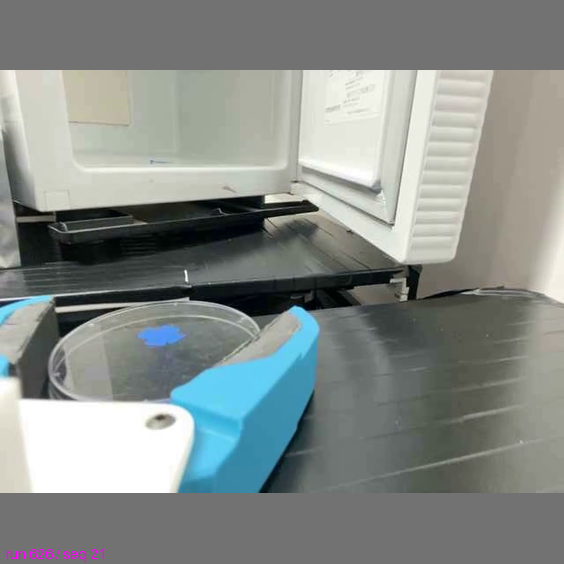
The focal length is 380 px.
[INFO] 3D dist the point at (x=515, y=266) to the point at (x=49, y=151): 40.4 cm
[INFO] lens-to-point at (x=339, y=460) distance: 13.4 cm
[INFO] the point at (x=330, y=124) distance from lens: 38.3 cm
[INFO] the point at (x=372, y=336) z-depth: 21.6 cm
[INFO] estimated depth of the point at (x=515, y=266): 33.2 cm
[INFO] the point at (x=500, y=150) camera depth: 33.7 cm
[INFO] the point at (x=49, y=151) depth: 32.3 cm
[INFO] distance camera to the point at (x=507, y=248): 33.9 cm
